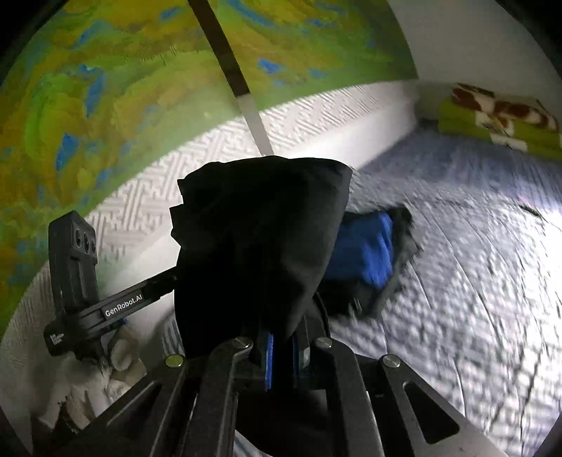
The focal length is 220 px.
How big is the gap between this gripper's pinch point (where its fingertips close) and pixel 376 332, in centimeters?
26.9

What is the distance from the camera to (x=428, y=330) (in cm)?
27.2

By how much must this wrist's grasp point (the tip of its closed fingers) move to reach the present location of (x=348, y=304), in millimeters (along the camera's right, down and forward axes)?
(106, 60, 195)

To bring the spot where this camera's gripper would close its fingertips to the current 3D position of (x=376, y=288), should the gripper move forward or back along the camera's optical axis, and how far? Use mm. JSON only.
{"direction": "forward", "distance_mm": 195}

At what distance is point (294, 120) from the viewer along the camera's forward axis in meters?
0.59

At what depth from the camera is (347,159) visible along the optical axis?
2.735ft

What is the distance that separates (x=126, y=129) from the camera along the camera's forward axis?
1.130ft

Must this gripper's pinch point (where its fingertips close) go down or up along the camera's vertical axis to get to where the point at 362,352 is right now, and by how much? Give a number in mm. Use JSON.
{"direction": "down", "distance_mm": 136}

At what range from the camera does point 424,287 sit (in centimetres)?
33.6

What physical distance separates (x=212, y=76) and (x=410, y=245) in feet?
2.01

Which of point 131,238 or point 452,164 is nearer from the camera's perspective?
point 131,238

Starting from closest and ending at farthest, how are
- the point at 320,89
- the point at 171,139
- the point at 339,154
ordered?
the point at 171,139, the point at 320,89, the point at 339,154

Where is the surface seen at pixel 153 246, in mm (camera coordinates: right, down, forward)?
(-332, 4, 489)

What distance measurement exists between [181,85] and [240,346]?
0.56m

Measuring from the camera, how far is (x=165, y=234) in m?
0.50

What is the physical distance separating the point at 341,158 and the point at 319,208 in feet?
2.62

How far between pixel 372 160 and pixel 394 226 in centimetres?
67.7

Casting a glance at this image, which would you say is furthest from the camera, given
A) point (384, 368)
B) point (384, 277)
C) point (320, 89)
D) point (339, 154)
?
point (339, 154)

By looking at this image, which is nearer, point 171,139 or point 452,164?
point 171,139

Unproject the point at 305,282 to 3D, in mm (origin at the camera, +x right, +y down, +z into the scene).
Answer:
(11, 18, 103)

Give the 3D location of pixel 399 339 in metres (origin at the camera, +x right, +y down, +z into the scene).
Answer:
(0.190, 0.153, 0.287)

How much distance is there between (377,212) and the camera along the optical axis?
37.0cm

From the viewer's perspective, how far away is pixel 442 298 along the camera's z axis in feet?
0.99

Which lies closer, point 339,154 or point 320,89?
point 320,89

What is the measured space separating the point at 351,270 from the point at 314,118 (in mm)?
563

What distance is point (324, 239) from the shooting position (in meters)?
0.11

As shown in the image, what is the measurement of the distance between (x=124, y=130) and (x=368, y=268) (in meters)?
0.57
